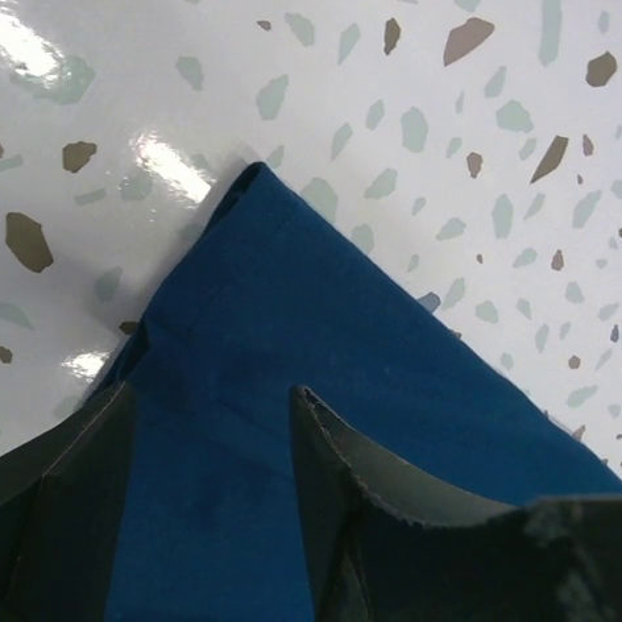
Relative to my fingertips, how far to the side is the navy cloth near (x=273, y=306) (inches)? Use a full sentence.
I need to move sideways to line up with the navy cloth near (x=273, y=306), and the move is 0.9in to the right.
